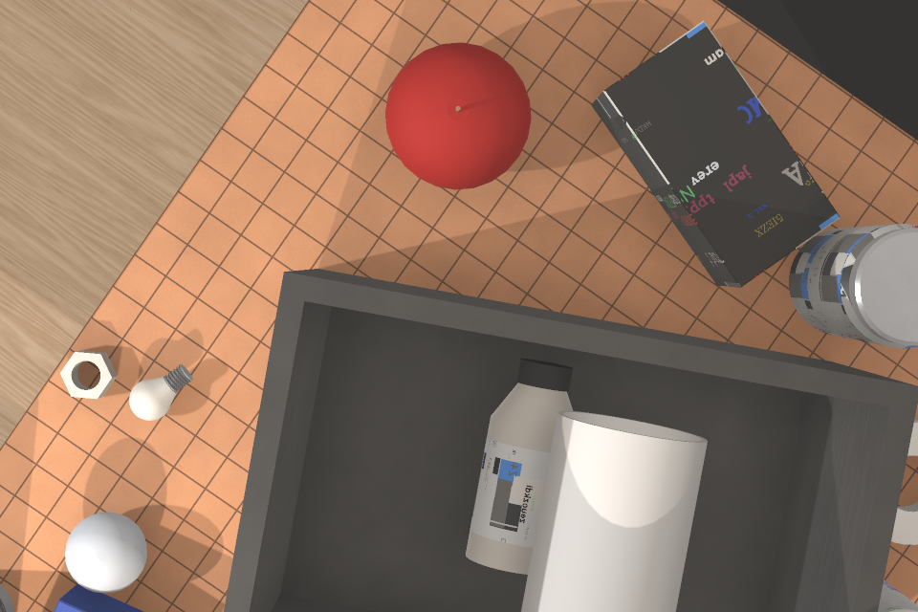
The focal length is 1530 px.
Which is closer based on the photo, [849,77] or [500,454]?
[500,454]

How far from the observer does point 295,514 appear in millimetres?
879

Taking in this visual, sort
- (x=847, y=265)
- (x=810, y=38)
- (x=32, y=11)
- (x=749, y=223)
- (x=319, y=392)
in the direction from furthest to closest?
(x=32, y=11), (x=810, y=38), (x=319, y=392), (x=749, y=223), (x=847, y=265)

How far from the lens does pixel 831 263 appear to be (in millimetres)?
780

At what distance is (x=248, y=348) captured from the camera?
0.879 meters

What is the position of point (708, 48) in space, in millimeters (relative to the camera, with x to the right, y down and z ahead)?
(130, -134, 798)

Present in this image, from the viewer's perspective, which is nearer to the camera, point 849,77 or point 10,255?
point 849,77

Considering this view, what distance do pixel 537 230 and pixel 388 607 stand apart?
233 millimetres

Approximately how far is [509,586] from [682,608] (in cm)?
10.1

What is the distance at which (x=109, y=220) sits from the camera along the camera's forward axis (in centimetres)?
161.1

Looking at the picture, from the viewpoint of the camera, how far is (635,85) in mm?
799

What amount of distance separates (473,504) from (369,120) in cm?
22.8

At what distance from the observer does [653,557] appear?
773mm

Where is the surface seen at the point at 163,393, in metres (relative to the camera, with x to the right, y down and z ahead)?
(-0.166, 0.049, 0.861)

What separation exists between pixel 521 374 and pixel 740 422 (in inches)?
5.30

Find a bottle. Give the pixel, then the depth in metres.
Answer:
[517, 467], 0.828 metres

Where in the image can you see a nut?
[74,381]

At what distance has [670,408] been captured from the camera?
87.7 cm

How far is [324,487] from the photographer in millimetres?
879
